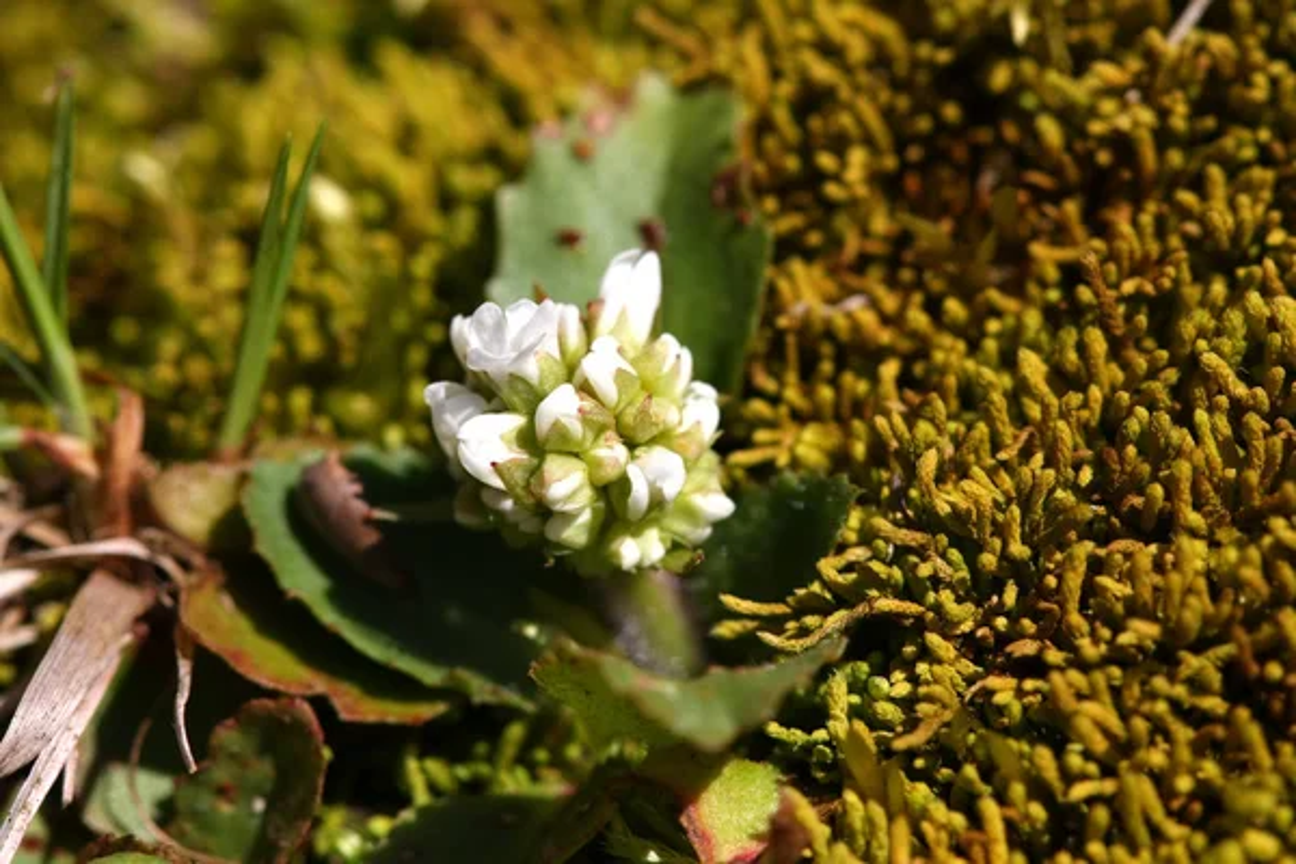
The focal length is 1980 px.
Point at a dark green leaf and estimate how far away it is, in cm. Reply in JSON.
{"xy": [638, 204], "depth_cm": 13.5}
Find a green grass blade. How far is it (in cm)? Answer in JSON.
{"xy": [268, 299], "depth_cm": 12.2}
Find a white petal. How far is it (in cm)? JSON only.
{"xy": [631, 294], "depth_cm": 11.4}
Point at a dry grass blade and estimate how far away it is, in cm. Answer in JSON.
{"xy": [184, 692], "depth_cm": 11.5}
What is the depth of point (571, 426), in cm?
10.9
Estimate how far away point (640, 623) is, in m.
0.12
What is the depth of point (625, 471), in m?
0.11
